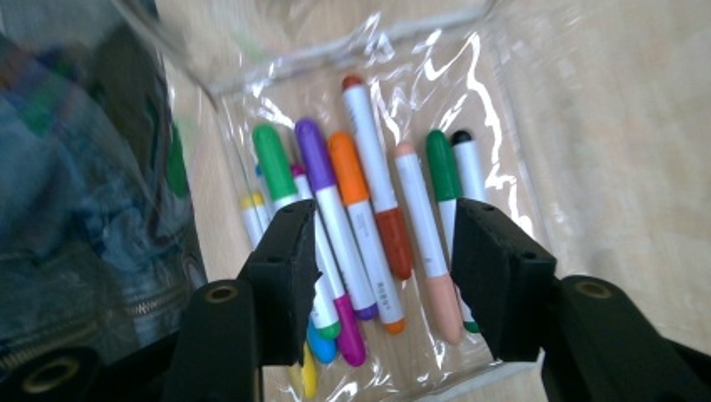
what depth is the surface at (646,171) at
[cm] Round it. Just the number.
26
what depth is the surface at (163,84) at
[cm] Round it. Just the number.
24
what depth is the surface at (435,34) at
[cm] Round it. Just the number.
25
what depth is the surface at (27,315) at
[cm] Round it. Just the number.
20
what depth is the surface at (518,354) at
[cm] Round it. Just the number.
8
